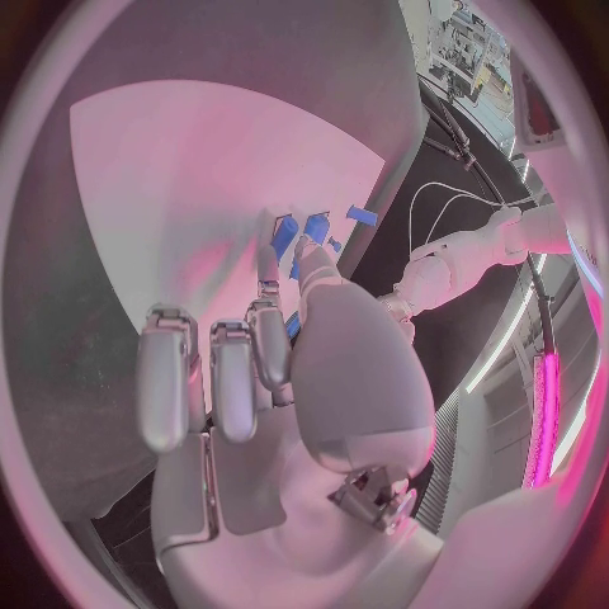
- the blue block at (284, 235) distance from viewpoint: 132 mm
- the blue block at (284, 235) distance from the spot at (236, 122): 75 mm
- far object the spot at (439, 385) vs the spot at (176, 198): the spot at (439, 385)
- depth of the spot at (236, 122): 68 mm
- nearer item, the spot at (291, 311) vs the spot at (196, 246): the spot at (196, 246)
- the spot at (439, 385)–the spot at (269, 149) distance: 1317 mm
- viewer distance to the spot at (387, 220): 666 mm
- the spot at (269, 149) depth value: 94 mm
